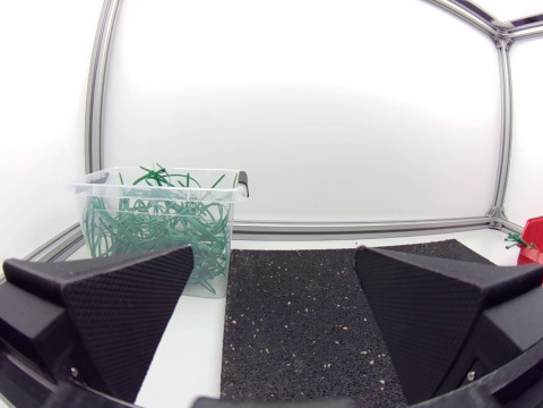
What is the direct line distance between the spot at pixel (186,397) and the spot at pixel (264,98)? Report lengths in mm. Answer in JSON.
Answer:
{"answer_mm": 582}
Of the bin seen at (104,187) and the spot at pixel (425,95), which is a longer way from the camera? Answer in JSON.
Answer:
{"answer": "spot at pixel (425,95)"}
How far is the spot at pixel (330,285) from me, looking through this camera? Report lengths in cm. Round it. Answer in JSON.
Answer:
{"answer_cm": 41}
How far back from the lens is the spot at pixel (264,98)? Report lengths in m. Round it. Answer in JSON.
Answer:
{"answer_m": 0.57}
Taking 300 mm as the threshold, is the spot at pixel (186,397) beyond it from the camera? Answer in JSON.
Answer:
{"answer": false}
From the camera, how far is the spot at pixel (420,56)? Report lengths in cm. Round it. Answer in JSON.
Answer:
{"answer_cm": 57}
